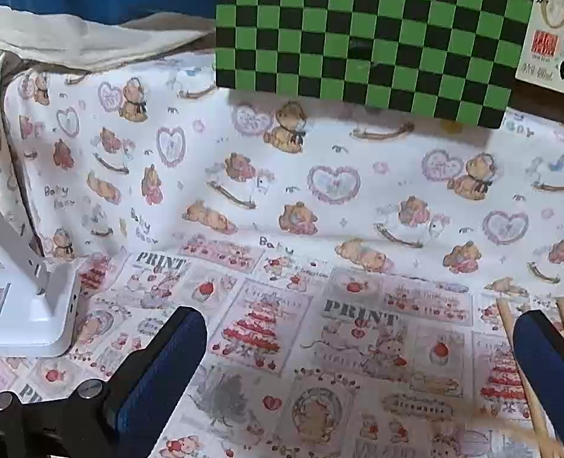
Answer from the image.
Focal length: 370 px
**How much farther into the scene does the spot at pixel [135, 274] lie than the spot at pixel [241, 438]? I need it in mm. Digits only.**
125

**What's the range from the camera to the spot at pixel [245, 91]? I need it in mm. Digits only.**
231

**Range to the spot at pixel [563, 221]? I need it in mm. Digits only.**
216

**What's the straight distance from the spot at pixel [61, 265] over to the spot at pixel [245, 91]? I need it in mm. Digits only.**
206

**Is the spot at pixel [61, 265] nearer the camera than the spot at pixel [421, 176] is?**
no

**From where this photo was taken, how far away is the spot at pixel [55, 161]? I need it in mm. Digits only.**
332

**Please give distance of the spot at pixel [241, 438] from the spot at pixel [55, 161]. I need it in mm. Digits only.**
321

